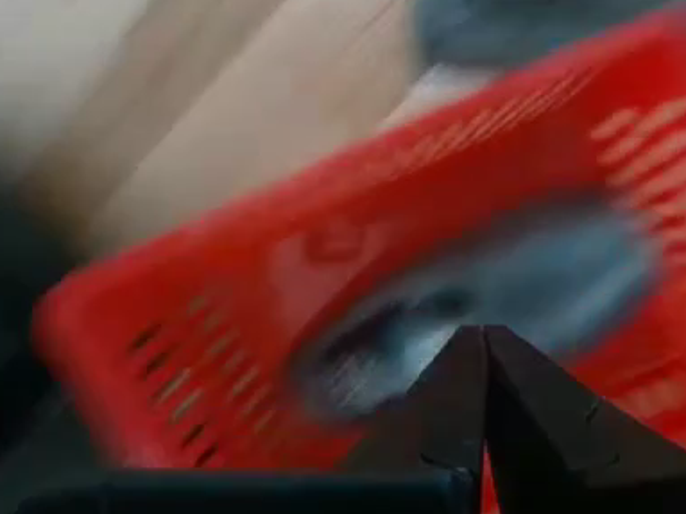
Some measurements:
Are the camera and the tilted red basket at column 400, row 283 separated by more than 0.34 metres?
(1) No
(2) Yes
(1) No

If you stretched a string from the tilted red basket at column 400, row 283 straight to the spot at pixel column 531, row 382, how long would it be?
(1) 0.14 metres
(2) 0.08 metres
(2) 0.08 metres

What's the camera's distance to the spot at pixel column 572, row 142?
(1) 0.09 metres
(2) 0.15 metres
(2) 0.15 metres

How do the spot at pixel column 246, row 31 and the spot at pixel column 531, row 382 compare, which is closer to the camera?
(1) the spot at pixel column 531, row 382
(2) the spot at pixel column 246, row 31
(1) the spot at pixel column 531, row 382

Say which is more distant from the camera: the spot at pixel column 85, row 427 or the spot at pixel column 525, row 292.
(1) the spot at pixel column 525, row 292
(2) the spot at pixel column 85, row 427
(2) the spot at pixel column 85, row 427

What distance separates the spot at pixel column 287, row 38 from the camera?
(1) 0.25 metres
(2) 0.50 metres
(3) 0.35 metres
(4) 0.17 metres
(4) 0.17 metres

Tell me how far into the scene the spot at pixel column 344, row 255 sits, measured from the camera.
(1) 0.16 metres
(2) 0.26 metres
(1) 0.16 metres

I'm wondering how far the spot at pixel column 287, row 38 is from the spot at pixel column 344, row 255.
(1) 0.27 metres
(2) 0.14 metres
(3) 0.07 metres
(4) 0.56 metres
(3) 0.07 metres

